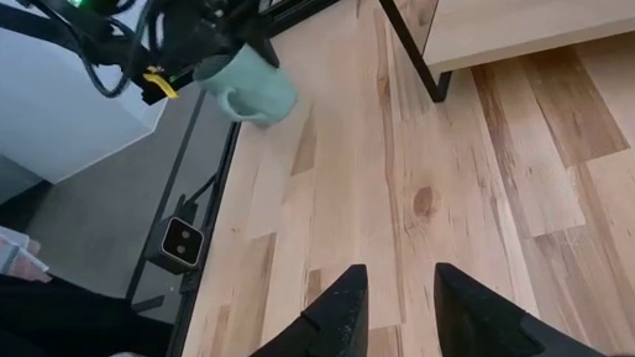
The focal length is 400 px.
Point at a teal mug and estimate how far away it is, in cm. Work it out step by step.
Position in the image: (247, 85)
Edge pixels: (222, 110), (268, 64)
Size in the image = sqrt((268 - 222)^2 + (110 - 64)^2) = 65 px
Physical size: about 8.4 cm
Depth = focal length * physical size / size in the image = 400 * 8.4 / 65 = 51.7 cm
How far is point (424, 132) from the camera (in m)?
0.383
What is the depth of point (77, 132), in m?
2.985
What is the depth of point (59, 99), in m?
2.763
